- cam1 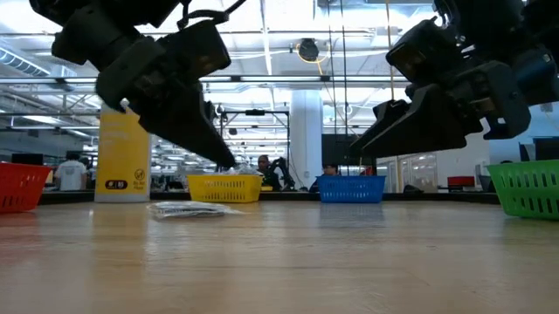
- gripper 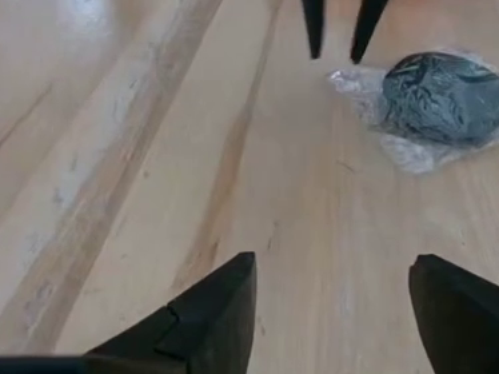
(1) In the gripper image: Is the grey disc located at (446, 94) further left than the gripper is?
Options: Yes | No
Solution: No
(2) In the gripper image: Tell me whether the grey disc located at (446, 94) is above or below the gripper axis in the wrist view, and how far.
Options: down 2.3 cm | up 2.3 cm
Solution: up 2.3 cm
